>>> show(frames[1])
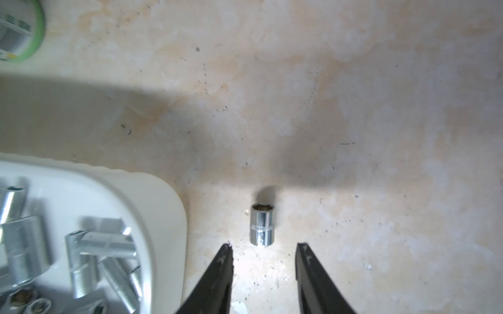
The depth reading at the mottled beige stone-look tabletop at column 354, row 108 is 14 centimeters.
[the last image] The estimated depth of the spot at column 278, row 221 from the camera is 15 centimeters.
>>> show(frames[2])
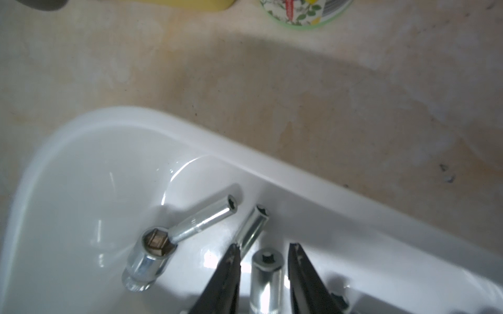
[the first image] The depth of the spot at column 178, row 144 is 15 centimeters.
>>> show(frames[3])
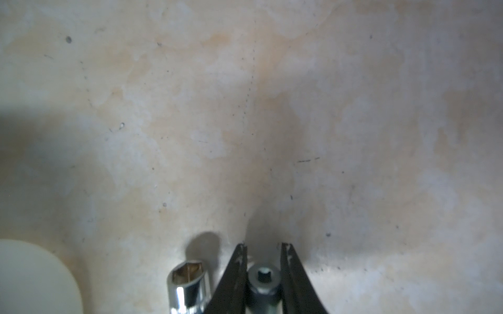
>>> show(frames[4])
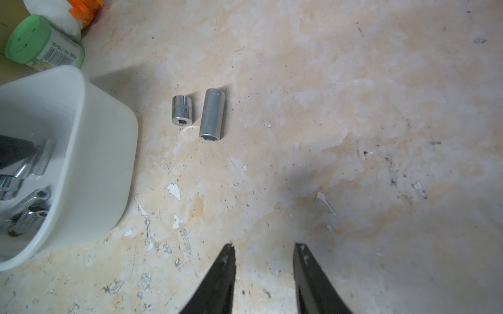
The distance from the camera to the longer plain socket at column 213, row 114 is 17 centimeters.
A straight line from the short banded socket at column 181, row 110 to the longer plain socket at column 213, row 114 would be 4 centimeters long.
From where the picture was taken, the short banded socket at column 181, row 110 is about 18 centimeters away.
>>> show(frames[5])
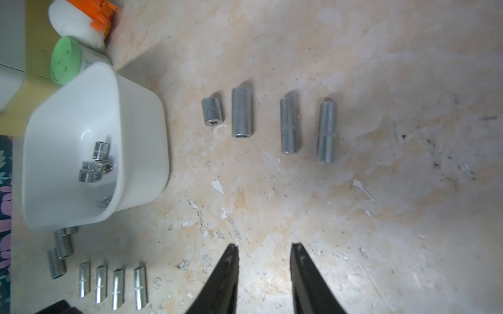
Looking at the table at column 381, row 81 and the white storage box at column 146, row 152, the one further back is the white storage box.
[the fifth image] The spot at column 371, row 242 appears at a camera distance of 14 centimeters.
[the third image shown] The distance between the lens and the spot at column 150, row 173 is 10 centimeters.
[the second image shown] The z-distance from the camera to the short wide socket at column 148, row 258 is 10 centimeters.
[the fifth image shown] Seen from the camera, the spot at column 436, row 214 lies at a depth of 12 centimeters.
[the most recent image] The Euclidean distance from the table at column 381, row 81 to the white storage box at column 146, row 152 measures 24 centimeters.
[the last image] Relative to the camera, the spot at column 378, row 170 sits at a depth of 14 centimeters.
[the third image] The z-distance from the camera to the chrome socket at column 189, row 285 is 8 centimeters.
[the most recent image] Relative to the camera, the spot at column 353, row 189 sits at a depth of 15 centimeters.
